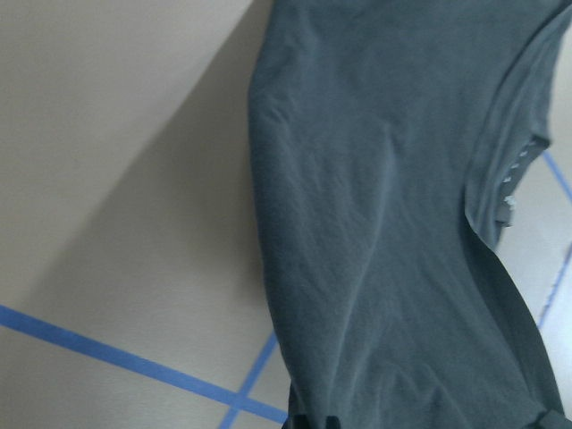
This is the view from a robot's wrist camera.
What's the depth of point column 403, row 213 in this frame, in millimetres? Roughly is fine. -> 346
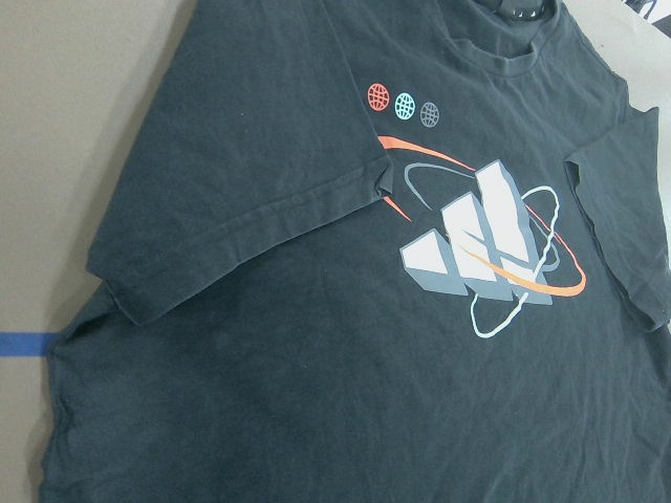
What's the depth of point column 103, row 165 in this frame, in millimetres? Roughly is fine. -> 232
